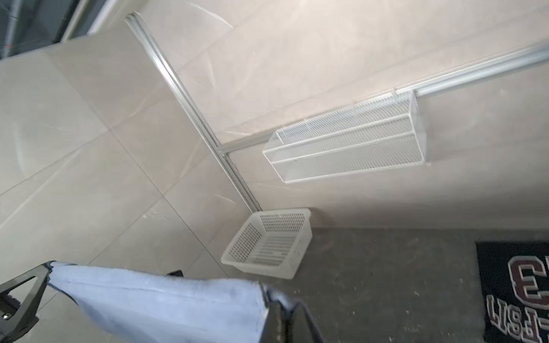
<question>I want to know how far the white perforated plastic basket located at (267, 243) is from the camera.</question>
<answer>Roughly 1.091 m from the viewpoint.</answer>
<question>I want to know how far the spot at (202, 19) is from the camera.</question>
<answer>Roughly 0.751 m from the viewpoint.</answer>
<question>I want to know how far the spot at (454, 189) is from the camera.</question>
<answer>Roughly 0.662 m from the viewpoint.</answer>
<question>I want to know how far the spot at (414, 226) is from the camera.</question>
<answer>Roughly 0.794 m from the viewpoint.</answer>
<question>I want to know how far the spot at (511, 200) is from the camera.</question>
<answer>Roughly 0.601 m from the viewpoint.</answer>
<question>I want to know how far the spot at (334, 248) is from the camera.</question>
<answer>Roughly 0.891 m from the viewpoint.</answer>
